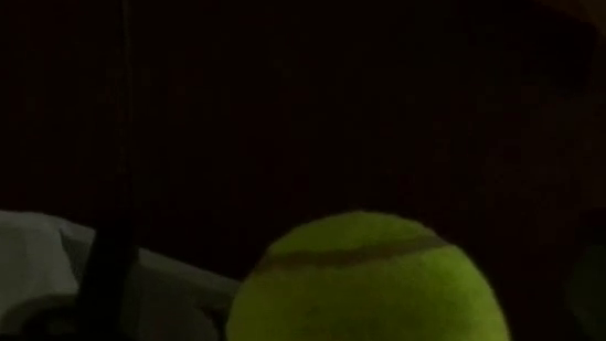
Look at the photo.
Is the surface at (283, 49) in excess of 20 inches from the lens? No.
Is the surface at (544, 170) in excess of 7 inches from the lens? Yes.
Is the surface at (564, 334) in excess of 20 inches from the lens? No.
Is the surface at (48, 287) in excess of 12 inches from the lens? No.
